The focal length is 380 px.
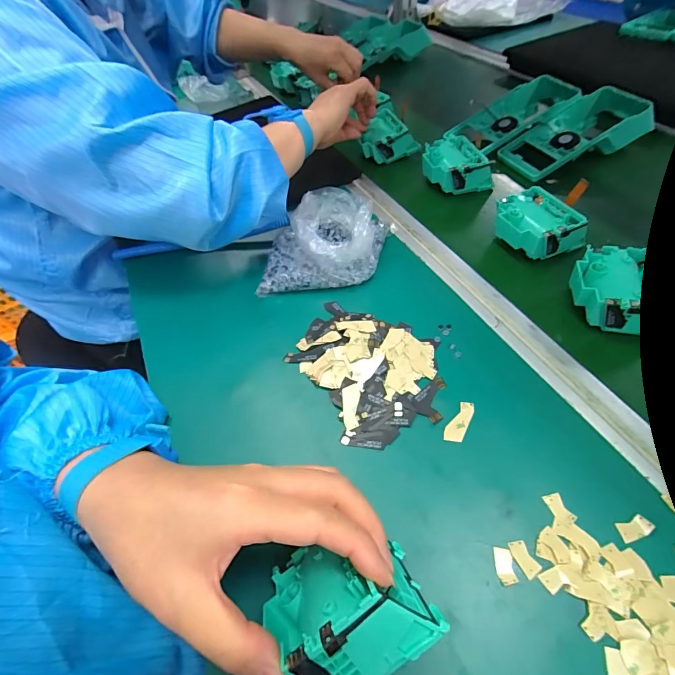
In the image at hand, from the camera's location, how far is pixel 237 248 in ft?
1.507

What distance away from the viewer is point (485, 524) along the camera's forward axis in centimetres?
25.0

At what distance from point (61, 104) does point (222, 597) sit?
1.174 feet

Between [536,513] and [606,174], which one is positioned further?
[606,174]

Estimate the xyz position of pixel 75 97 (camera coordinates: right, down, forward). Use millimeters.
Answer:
(-201, -184, 288)

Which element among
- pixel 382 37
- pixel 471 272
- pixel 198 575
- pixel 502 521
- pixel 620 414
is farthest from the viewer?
pixel 382 37

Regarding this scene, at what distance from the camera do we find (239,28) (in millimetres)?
611

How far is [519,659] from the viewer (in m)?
0.209

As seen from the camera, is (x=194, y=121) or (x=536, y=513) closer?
(x=536, y=513)

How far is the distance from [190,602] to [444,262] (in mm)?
361

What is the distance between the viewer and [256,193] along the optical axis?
35.0cm

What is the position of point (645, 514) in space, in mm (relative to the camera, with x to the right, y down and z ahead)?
(200, 115, 245)

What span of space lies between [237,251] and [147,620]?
0.358 meters

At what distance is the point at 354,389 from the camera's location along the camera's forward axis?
0.314 metres

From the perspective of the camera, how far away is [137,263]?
46.1 centimetres

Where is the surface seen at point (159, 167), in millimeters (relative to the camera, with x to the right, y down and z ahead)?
(-149, -142, 315)

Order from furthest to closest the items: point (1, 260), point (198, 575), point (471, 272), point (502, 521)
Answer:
point (1, 260) → point (471, 272) → point (502, 521) → point (198, 575)

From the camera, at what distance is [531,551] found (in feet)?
0.781

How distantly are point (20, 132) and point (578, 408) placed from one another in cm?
49.6

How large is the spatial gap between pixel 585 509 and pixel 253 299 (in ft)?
1.106

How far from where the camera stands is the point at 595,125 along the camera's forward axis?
561 millimetres

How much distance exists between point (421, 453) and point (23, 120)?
0.405m

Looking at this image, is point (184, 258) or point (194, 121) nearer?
point (194, 121)
